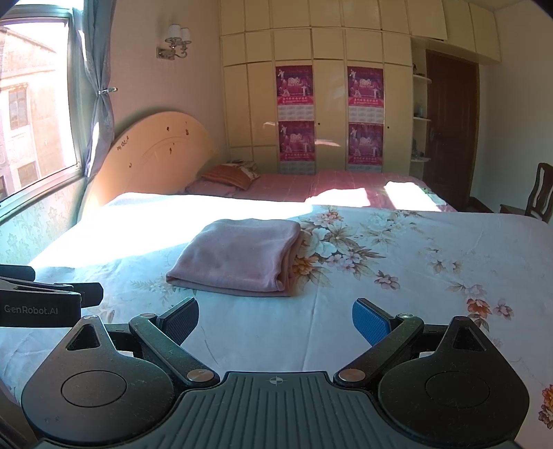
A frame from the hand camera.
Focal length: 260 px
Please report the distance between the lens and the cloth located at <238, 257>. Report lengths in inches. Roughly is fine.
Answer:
Somewhere near 20 in.
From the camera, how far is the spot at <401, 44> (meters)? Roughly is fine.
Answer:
The depth is 1.89 m.
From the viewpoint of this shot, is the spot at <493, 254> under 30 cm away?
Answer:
no
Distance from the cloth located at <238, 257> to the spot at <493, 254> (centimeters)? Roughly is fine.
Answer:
Somewhere around 64 cm.
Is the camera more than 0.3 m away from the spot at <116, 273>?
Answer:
yes
